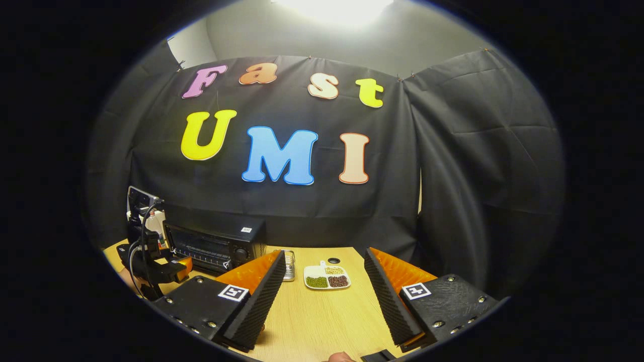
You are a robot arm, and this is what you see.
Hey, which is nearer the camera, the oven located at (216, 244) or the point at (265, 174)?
the oven located at (216, 244)
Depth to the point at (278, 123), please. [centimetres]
70.2 centimetres
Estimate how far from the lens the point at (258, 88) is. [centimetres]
68.1 centimetres
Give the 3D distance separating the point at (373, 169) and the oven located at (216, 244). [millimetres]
757 millimetres
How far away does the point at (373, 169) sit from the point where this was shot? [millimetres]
790 millimetres
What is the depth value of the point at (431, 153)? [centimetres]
68.3 centimetres
